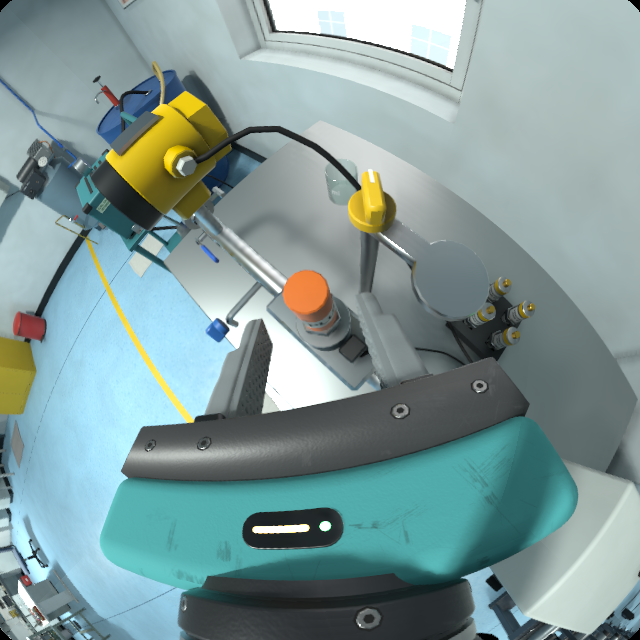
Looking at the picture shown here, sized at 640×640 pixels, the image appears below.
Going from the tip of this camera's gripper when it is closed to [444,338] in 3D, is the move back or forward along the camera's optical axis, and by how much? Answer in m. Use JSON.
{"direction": "forward", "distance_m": 0.310}

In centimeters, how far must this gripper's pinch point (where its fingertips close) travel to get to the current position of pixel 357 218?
6.3

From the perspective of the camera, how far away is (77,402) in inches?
59.65

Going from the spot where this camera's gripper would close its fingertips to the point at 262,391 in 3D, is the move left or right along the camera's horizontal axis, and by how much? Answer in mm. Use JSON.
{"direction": "left", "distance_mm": 22}

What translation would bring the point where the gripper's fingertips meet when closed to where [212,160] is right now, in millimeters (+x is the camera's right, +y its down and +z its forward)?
(-93, -146, 48)

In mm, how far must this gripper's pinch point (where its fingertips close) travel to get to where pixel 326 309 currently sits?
17

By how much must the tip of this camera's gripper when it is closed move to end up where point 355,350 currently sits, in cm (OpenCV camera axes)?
(3.6, 2.7, 8.4)

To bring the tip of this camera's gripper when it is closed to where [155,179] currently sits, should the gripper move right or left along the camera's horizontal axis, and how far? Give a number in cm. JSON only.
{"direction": "left", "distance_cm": 12.9}

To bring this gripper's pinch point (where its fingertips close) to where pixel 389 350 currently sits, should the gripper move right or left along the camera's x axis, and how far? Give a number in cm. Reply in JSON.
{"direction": "right", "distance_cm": 3.0}

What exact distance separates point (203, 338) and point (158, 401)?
52.6cm

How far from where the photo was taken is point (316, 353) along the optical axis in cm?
26.3

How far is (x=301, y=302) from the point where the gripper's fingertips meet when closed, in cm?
1.3

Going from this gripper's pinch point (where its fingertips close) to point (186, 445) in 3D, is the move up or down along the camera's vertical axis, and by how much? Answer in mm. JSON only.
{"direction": "down", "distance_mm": 34}

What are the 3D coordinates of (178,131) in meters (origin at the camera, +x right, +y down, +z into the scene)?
(-0.114, -0.152, 0.158)

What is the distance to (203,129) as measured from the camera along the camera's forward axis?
17.2 centimetres

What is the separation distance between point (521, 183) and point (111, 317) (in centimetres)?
241.5

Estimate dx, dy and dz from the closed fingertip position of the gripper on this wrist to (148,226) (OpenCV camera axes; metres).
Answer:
(-0.152, -0.086, 0.046)

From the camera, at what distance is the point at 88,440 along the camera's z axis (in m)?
1.43

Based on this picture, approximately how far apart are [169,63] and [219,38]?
87.0 centimetres

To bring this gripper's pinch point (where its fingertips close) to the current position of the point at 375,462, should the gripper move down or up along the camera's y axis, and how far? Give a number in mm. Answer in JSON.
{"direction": "down", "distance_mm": 29}
